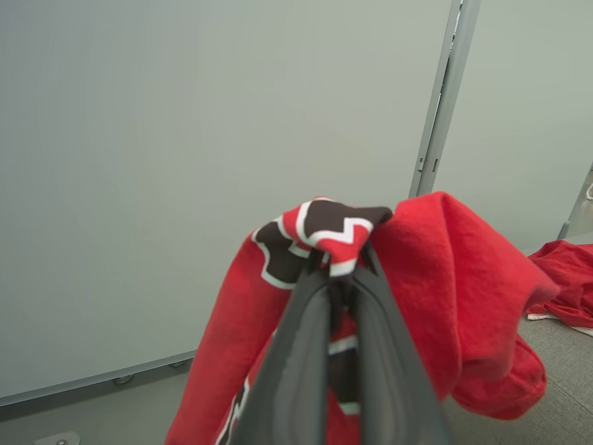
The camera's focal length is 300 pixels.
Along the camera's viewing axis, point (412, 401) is 5.2 cm out.
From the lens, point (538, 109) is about 81.7 cm away.
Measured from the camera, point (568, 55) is 77.4 cm away.
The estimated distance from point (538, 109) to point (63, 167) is 115.8 cm.
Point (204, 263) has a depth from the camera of 60.1 cm.
